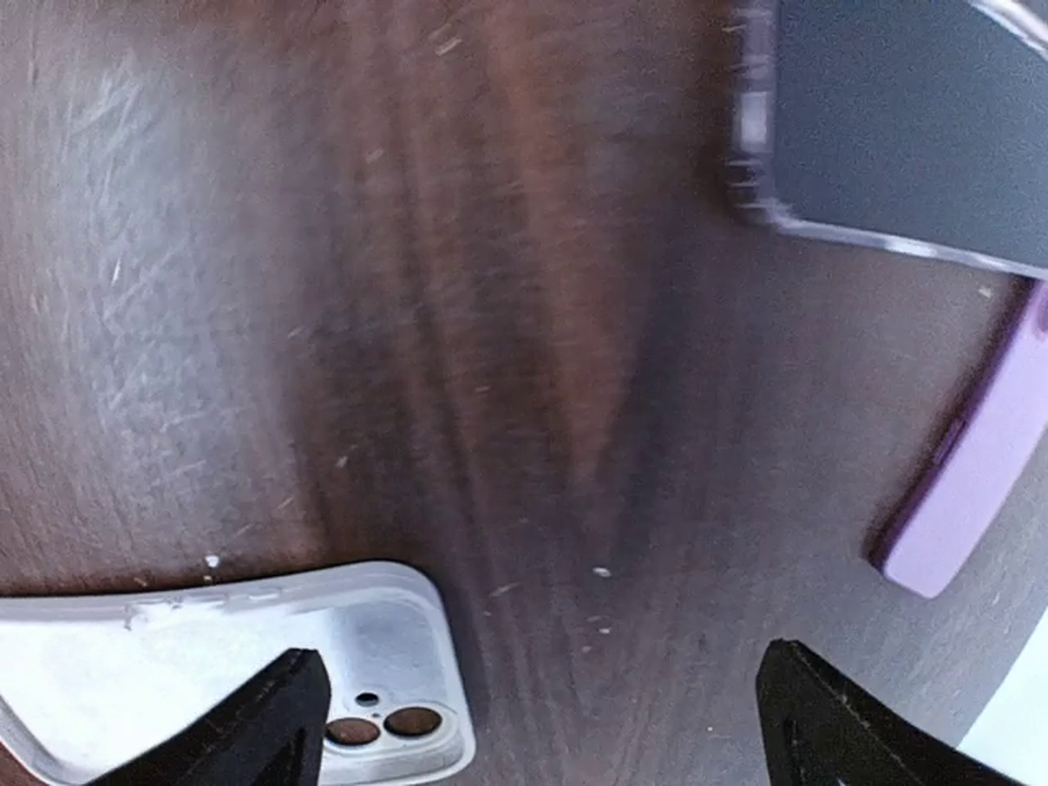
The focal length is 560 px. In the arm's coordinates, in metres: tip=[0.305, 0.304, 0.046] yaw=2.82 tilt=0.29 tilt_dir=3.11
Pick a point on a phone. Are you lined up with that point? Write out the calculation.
Phone: at (889, 131)
Where the gripper would land: (499, 582)
Error right in the image ≈ 0.089 m
Error up in the image ≈ 0.103 m
Image right, in the arm's axes = (cos(yaw), sin(yaw)) = (cos(2.82), sin(2.82)) = (-0.949, 0.316)
Image up, in the arm's axes = (-sin(yaw), cos(yaw)) = (-0.316, -0.949)
Move = error right × image right + error up × image up = 0.089 × (-0.949, 0.316) + 0.103 × (-0.316, -0.949) = (-0.117, -0.070) m
Goal = tip + move = (0.305, 0.304) + (-0.117, -0.070) = (0.188, 0.234) m
Length of the move = √((-0.117)² + (-0.070)²) = 0.136 m
Lined up (within 0.02 m)? 0.136 ≥ 0.02, so no
